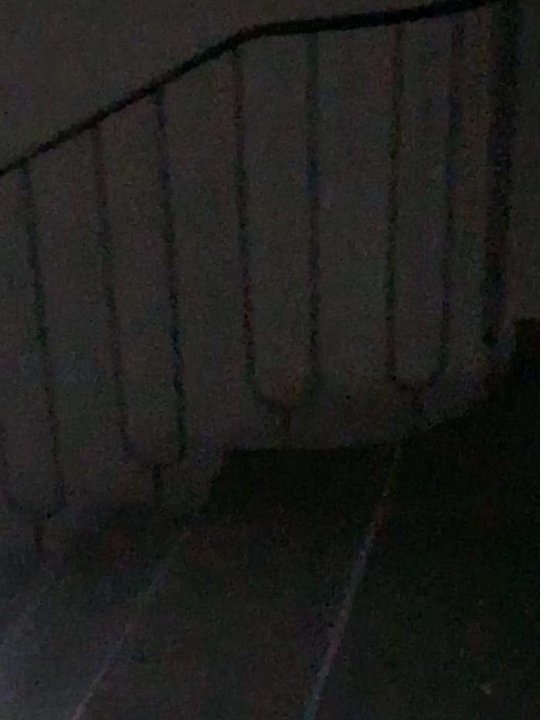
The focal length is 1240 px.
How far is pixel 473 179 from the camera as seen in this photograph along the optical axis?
2837 millimetres

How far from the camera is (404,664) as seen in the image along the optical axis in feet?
6.73

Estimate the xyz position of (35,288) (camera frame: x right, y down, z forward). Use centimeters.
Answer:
(-57, -17, 306)

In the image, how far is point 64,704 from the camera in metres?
2.18

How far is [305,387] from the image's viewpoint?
304cm

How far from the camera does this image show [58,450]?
10.8 ft

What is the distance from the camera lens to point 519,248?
9.57 ft

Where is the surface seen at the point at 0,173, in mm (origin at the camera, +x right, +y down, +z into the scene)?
(-637, -442, 2960)

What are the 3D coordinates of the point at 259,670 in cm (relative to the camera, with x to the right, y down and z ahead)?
(-2, 51, 206)

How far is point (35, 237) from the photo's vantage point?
3.02 m

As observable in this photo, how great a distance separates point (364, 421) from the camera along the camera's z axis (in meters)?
3.06

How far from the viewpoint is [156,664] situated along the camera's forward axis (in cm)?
209

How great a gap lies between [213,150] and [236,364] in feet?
1.79
